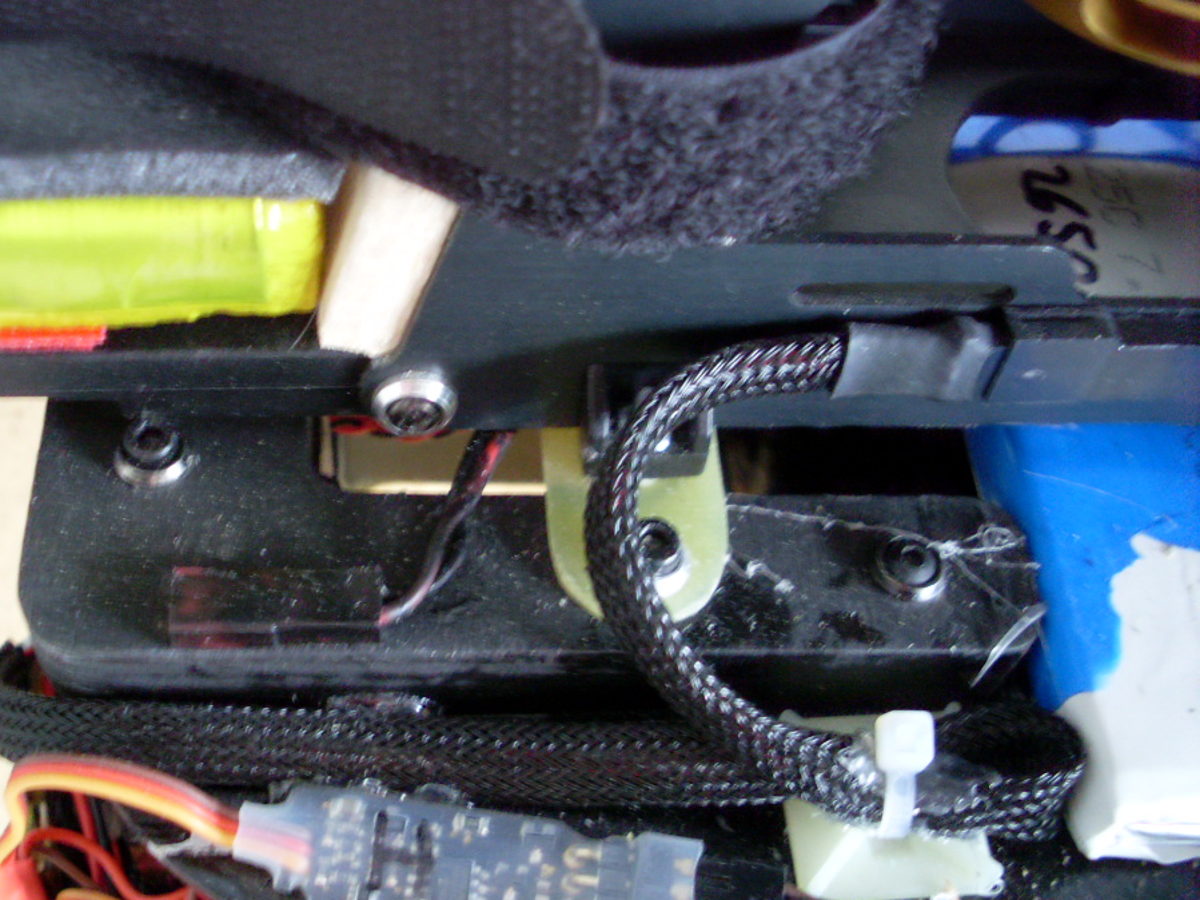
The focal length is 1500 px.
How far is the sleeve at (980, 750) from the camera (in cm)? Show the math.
Opposite edges: (730, 345), (1020, 840)
Actual size: about 5.0 cm
Size in the image = sqrt((1020 - 730)^2 + (840 - 345)^2) = 574 px
Distance = focal length * actual size / size in the image = 1500 * 5.0 / 574 = 13.1 cm
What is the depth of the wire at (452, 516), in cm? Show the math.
Opposite edges: (495, 432), (394, 623)
Actual size: about 1.9 cm
Size in the image = sqrt((495 - 394)^2 + (623 - 432)^2) = 216 px
Distance = focal length * actual size / size in the image = 1500 * 1.9 / 216 = 13.2 cm
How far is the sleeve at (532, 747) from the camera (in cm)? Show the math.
Opposite edges: (0, 713), (1079, 775)
Actual size: about 10.0 cm
Size in the image = sqrt((1079 - 0)^2 + (775 - 713)^2) = 1081 px
Distance = focal length * actual size / size in the image = 1500 * 10.0 / 1081 = 13.9 cm
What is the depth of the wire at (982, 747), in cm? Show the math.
Opposite edges: (731, 346), (1024, 840)
Actual size: about 5.0 cm
Size in the image = sqrt((1024 - 731)^2 + (840 - 346)^2) = 574 px
Distance = focal length * actual size / size in the image = 1500 * 5.0 / 574 = 13.1 cm
